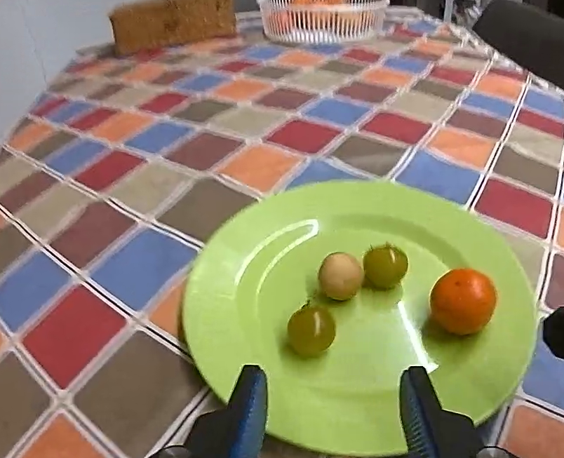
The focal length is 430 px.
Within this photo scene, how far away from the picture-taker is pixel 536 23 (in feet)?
2.088

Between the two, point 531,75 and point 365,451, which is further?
point 531,75

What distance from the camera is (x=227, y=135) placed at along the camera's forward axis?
0.467m

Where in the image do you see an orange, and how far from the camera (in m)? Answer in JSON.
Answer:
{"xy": [463, 301], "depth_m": 0.223}

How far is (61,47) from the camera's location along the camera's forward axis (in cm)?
162.1

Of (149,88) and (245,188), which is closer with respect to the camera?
(245,188)

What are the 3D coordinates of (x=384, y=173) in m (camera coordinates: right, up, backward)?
(0.093, 0.052, -0.387)

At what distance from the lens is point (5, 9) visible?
1.260 metres

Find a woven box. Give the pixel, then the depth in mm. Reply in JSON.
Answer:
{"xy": [174, 18], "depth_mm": 776}

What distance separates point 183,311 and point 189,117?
0.328 m

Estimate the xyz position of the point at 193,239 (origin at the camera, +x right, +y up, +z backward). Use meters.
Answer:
(-0.069, -0.008, -0.334)

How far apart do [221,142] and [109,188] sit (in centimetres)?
12.8

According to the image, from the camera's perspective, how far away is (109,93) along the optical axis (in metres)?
0.631

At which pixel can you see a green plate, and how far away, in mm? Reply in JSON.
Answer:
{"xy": [269, 353], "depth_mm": 239}

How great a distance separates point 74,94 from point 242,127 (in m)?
0.384

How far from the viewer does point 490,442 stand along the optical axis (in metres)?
0.187

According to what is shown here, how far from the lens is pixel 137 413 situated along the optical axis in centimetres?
22.1

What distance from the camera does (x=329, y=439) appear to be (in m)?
0.184

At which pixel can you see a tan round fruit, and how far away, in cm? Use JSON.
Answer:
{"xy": [340, 274], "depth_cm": 25.8}

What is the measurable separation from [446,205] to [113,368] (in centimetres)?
26.4

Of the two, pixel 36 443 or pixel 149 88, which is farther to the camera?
pixel 149 88
